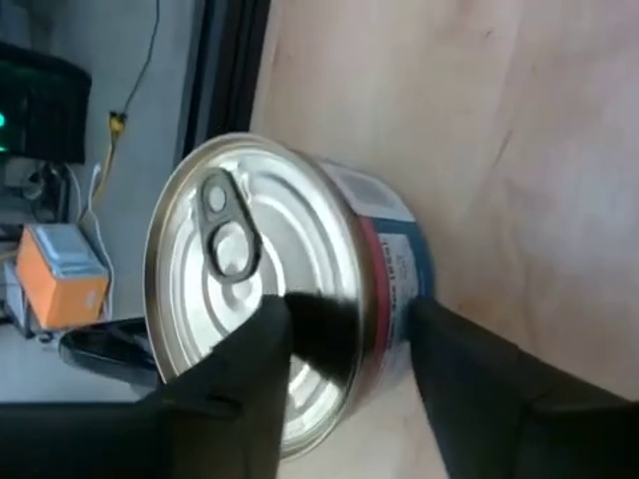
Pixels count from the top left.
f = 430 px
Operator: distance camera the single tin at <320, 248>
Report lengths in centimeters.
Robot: The single tin at <320, 248> sits about 9.5 centimeters away.
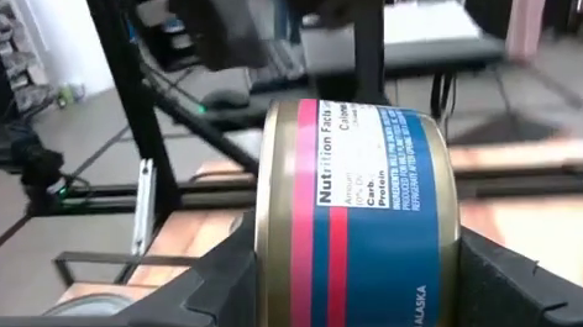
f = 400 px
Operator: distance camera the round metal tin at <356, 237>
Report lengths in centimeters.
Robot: The round metal tin at <356, 237> sits about 8.4 centimeters away.
